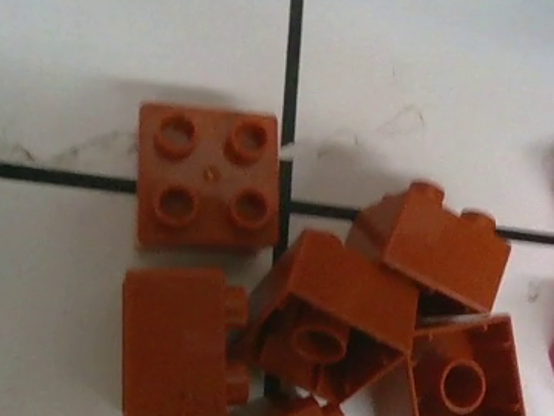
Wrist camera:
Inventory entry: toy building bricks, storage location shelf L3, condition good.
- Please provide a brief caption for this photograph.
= Toy bricks on white tiles
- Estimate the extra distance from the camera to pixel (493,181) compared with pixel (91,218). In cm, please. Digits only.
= 3
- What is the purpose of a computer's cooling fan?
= It moves air through the computer to carry heat away from its components.
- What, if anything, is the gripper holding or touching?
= Nothing visible; no gripper is in view
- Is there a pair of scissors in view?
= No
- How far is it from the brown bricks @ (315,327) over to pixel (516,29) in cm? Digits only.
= 13
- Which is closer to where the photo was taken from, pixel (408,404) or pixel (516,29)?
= pixel (408,404)
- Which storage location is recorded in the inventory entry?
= The recorded storage location is shelf L3.
